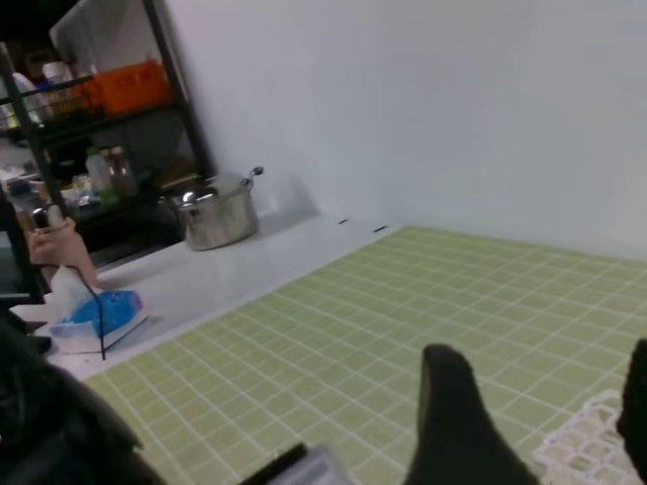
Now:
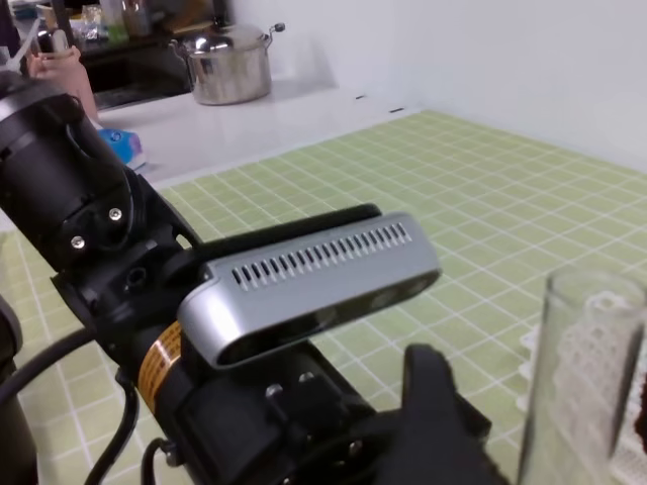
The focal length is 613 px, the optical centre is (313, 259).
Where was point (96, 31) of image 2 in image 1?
[88, 198]
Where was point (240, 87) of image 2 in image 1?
[229, 230]
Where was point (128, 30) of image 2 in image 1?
[118, 193]
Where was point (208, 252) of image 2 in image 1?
moved
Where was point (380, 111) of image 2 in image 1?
[365, 233]
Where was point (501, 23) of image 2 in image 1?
[460, 142]
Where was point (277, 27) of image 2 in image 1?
[256, 171]
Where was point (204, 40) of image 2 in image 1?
[190, 193]
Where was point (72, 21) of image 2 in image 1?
[64, 192]
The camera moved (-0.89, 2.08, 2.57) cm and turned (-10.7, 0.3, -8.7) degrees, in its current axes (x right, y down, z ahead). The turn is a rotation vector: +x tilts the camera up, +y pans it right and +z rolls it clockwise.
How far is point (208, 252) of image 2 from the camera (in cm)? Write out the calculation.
Match in image 1: it moved, so can't triangulate
Depth ~ 23.1 cm
